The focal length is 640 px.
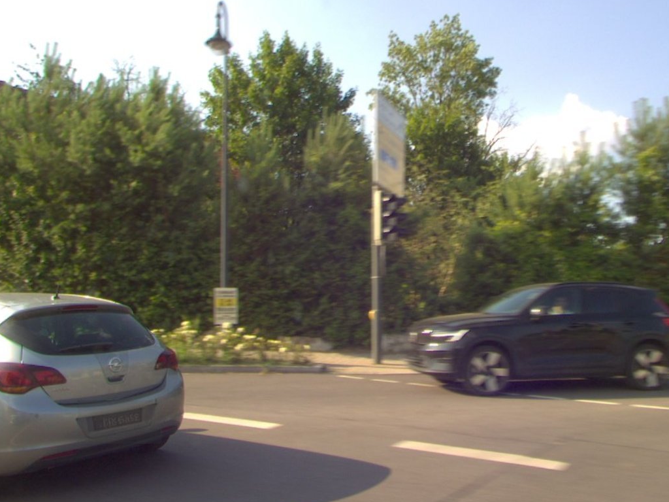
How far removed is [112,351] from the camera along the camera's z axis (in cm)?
487

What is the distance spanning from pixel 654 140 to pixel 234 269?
10.4 metres

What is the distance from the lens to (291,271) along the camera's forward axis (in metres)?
14.7

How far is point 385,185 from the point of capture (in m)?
13.1

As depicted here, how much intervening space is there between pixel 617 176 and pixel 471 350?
27.7ft

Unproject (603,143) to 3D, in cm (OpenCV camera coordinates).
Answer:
(624, -238, 1451)

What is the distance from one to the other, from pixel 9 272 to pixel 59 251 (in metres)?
1.59

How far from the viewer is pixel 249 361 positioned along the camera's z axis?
12130 mm

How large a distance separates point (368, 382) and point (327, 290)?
4.72 meters

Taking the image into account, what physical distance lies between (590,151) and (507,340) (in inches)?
305

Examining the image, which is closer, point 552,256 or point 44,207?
point 552,256

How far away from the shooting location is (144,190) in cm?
1579

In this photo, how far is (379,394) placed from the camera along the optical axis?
9048mm

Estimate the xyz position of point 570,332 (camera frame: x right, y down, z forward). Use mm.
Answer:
(3485, 1152, 9175)

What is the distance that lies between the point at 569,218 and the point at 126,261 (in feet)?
35.5

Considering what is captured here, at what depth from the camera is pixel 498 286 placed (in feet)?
47.8

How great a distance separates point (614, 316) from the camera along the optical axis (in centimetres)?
943

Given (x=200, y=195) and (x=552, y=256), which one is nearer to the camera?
(x=552, y=256)

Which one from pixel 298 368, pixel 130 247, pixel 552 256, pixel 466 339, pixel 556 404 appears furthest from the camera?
pixel 130 247

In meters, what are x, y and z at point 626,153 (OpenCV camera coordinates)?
(7.02, -2.24, 15.01)

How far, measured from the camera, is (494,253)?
1469cm

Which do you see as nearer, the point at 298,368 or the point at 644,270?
the point at 298,368

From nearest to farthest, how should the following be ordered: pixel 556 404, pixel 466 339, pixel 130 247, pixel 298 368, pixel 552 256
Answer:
1. pixel 556 404
2. pixel 466 339
3. pixel 298 368
4. pixel 552 256
5. pixel 130 247
